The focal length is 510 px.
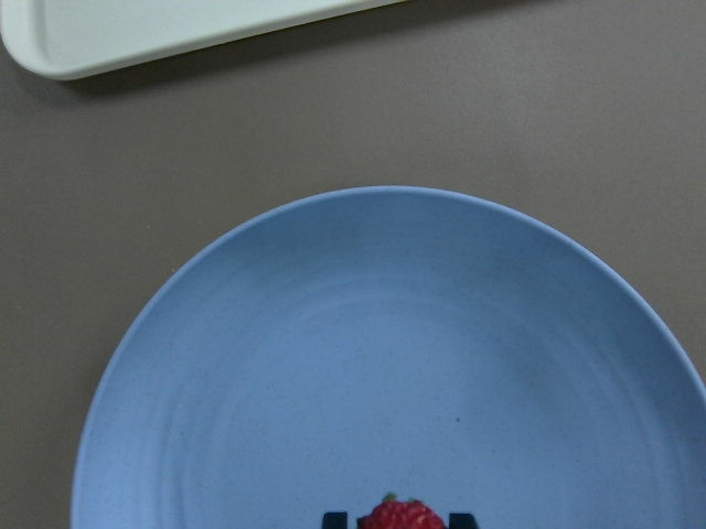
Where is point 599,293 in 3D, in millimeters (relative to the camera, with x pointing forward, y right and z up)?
(177, 85, -11)

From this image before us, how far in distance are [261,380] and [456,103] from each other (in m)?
0.143

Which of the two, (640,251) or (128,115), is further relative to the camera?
(128,115)

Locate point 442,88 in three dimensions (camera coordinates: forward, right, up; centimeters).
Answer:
(22.1, 3.8, 7.6)

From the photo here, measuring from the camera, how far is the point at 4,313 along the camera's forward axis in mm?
230

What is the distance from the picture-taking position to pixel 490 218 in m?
0.183

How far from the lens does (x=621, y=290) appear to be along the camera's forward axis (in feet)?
0.563

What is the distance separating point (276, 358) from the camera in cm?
20.7

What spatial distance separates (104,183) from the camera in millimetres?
234

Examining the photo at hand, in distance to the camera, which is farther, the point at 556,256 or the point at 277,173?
the point at 277,173

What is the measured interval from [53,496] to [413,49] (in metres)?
0.247

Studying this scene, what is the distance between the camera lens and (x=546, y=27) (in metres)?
0.220

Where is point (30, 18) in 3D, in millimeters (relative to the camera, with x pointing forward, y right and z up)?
(249, -159, 121)

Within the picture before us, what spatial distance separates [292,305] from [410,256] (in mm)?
52

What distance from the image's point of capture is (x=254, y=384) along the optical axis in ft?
0.677

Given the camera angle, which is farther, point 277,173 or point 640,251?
point 277,173

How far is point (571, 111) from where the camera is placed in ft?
0.698

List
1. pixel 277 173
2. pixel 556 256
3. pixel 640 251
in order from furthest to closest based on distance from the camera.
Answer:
1. pixel 277 173
2. pixel 640 251
3. pixel 556 256

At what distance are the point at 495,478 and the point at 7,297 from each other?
224 millimetres

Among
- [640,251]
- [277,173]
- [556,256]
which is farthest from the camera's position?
[277,173]

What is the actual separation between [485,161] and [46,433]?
0.220 m

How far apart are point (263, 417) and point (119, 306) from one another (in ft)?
0.266

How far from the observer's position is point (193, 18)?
0.239 metres
